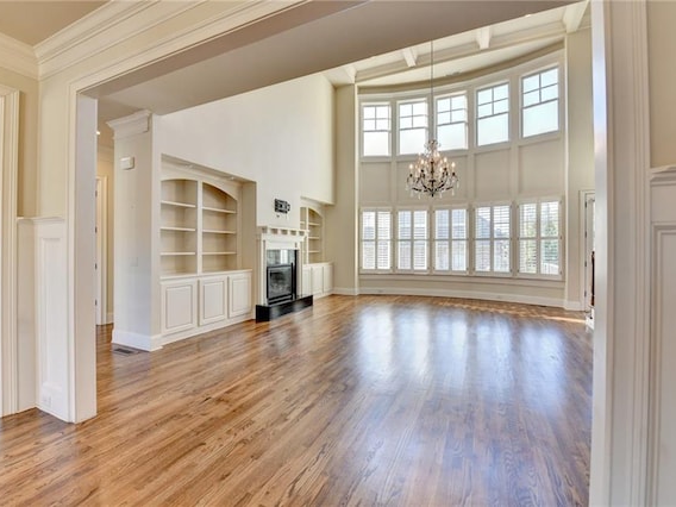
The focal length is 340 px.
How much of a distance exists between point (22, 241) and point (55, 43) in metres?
1.51

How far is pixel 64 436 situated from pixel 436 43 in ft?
29.9

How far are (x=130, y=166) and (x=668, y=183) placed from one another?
5.31 meters

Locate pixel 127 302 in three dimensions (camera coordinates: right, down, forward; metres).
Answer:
(-2.80, 0.66, 4.64)

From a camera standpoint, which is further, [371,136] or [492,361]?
[371,136]

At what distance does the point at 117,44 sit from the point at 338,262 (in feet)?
24.3

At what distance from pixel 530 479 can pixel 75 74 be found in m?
4.00

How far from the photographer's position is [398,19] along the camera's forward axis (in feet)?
7.51

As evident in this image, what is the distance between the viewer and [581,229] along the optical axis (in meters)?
6.78

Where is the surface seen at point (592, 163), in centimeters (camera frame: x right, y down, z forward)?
(506, -179, 664)

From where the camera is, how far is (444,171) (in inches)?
273

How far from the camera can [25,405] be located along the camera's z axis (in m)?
2.70

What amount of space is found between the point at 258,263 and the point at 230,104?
8.79 ft

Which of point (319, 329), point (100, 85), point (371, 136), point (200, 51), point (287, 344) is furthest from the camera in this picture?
point (371, 136)

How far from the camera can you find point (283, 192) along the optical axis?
7.03 metres

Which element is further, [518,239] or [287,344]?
[518,239]

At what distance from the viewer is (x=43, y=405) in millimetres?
2708

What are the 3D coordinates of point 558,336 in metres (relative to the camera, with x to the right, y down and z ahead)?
(3.21, 1.20, 4.86)

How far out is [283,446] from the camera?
7.12ft

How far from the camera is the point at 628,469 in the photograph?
3.37 ft

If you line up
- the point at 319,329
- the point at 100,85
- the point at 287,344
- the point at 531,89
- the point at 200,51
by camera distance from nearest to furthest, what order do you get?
1. the point at 200,51
2. the point at 100,85
3. the point at 287,344
4. the point at 319,329
5. the point at 531,89

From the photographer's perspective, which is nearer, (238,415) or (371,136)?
(238,415)

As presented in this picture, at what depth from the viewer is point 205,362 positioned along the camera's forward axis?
12.6ft
